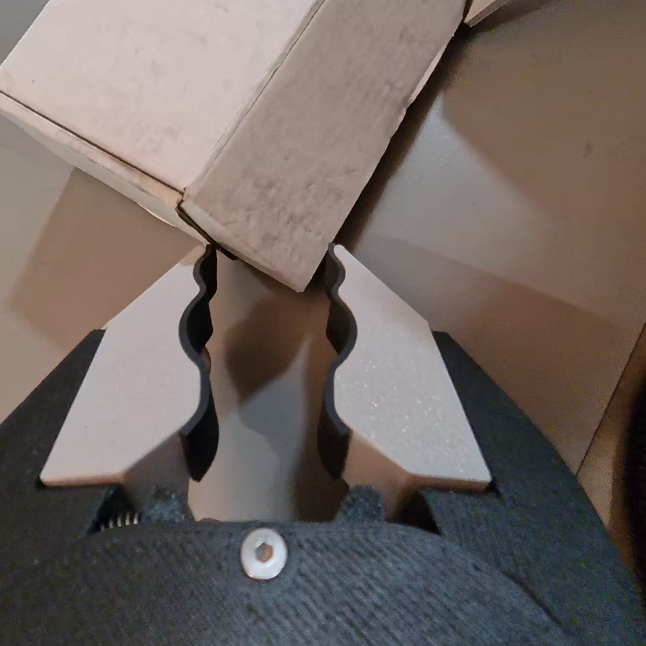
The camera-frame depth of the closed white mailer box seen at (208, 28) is 109 mm.
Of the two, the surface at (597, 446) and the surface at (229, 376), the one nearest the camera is the surface at (229, 376).
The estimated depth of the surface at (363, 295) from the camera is 109 mm.
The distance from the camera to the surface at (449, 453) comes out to 72 mm.
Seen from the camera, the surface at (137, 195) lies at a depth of 125 mm.
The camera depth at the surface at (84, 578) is 47 mm.
